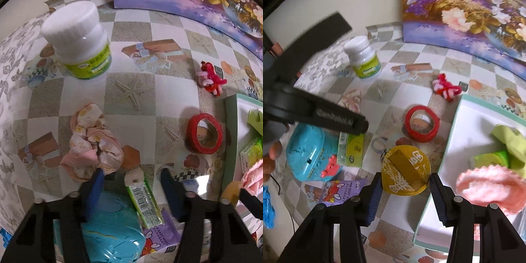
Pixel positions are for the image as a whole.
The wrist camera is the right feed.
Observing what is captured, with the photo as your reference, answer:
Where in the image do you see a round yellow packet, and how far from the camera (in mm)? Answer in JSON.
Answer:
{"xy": [406, 172], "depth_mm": 110}

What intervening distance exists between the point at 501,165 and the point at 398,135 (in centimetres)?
16.7

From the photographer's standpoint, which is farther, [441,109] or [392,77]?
[392,77]

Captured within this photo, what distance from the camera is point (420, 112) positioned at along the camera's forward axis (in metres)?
0.209

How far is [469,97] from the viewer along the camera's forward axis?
0.553 feet

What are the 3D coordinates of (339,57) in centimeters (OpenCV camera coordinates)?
(-21.3, -28.2, 37.8)

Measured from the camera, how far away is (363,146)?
202mm

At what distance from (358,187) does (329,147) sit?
74mm

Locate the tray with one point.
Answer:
(455,125)

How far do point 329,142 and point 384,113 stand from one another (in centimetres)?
11.0

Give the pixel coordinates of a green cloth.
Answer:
(512, 141)

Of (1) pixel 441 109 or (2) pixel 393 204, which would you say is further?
(1) pixel 441 109

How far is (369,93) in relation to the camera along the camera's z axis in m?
0.255

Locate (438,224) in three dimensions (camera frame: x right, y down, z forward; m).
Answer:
(0.060, 0.132, 0.132)

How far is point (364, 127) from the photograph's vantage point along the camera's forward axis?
0.172 metres

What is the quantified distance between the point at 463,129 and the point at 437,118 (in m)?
0.047

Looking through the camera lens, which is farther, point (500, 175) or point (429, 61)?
point (429, 61)

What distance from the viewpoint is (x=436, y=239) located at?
12.2 centimetres

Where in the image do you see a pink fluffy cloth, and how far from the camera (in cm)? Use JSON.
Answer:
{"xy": [493, 188], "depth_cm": 9.9}

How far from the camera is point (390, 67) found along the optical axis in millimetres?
274

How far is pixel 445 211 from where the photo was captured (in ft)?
0.200
